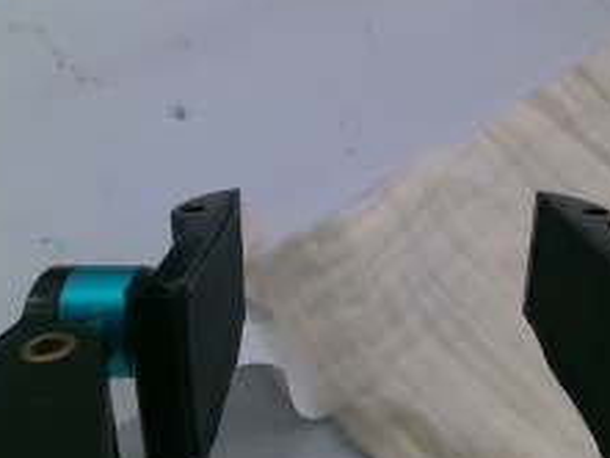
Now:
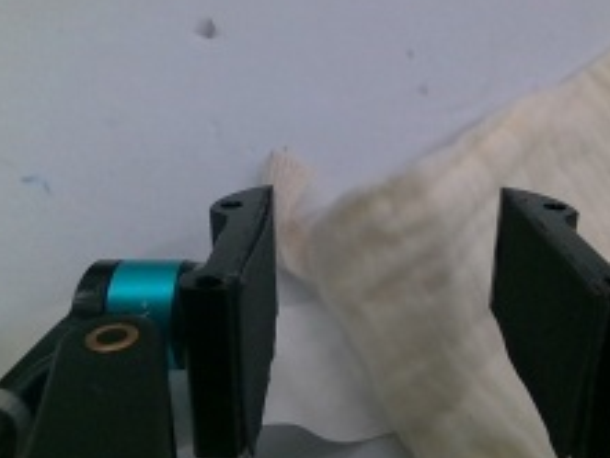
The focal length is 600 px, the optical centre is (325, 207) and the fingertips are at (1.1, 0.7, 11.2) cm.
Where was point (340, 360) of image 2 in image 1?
[287, 360]
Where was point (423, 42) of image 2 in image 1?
[350, 113]
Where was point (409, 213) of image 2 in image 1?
[332, 250]
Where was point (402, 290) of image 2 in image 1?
[330, 307]
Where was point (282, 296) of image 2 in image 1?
[243, 318]
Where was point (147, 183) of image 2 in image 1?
[136, 238]
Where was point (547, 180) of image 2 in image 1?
[446, 218]
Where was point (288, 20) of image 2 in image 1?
[241, 101]
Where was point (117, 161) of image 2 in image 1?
[112, 222]
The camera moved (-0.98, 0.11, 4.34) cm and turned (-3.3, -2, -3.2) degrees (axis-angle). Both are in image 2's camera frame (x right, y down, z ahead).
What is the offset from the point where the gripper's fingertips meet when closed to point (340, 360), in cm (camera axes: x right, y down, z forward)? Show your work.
In image 1: (287, 360)
Lens distortion: small
With the camera's turn undone = (287, 360) rotated by (3.3, 2, 3.2) degrees = (301, 322)
Disparity in x = 301 − 340 = -39 px
Pixels from centre = 301 − 325 = -24 px
Depth = (focal length × move right − pixels from centre × move ahead) / disparity = (600 × (-0.98) − (-24) × 4.34) / (-39) = (-588 − (-104.16)) / (-39) = -483.84 / (-39) = 12.4 cm
Right of the camera = (x − centre x) × depth / focal length = (340 − 325) × 12.4 / 600 = 0.3 cm
Down from the camera = (y − centre y) × depth / focal length = (360 − 207) × 12.4 / 600 = 3.2 cm
From the fingertips = (right, down, depth) − fingertips = (0.3, 3.2, 12.4) − (1.1, 0.7, 11.2) = (-0.8, 2.5, 1.2) cm
Between the fingers? no
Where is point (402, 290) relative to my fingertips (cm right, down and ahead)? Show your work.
In image 1: (330, 307)
Lens distortion: small
With the camera's turn undone = (330, 307) rotated by (3.3, 2, 3.2) degrees = (346, 273)
Disparity in x = 346 − 402 = -56 px
Pixels from centre = 346 − 325 = 21 px
Depth = (focal length × move right − pixels from centre × move ahead) / disparity = (600 × (-0.98) − 21 × 4.34) / (-56) = (-588 − 91.14) / (-56) = -679.14 / (-56) = 12.1 cm
Right of the camera = (x − centre x) × depth / focal length = (402 − 325) × 12.1 / 600 = 1.6 cm
Down from the camera = (y − centre y) × depth / focal length = (290 − 207) × 12.1 / 600 = 1.7 cm
From the fingertips = (right, down, depth) − fingertips = (1.6, 1.7, 12.1) − (1.1, 0.7, 11.2) = (0.5, 1.0, 0.9) cm
Between the fingers? maybe
